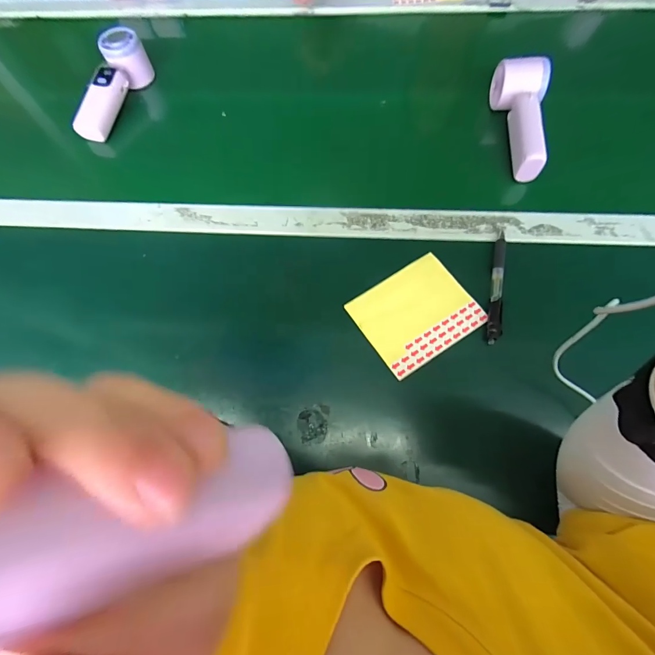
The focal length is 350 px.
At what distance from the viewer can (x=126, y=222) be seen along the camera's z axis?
1.430 ft

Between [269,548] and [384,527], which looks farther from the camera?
[384,527]

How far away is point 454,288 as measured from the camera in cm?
38.8

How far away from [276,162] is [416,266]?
35.6cm

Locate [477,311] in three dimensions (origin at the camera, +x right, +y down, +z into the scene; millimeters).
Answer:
(162, -17, 375)

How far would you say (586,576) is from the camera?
198 mm

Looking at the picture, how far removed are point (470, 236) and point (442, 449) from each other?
0.283 m

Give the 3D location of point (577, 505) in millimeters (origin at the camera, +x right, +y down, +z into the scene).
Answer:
(189, 134, 263)

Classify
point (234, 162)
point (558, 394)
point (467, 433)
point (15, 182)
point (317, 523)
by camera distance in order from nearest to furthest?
point (317, 523) → point (558, 394) → point (467, 433) → point (234, 162) → point (15, 182)

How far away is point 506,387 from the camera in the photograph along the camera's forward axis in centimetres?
40.0

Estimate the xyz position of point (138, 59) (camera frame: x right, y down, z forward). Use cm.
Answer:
(-27.6, -39.3, 50.8)

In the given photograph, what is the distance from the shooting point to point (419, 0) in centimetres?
58.0

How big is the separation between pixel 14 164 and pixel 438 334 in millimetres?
1627

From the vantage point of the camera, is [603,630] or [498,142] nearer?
[603,630]

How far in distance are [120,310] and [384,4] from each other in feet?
2.383

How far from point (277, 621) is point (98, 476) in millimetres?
157

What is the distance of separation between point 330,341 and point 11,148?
4.478 feet

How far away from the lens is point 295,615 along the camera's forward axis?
6.74 inches

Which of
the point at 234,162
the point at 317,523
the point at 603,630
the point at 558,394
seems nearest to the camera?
the point at 603,630

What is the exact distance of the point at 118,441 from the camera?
6.6 centimetres

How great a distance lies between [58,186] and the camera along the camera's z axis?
4.398 feet

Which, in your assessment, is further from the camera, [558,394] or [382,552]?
[558,394]

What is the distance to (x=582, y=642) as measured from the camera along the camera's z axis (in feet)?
0.523
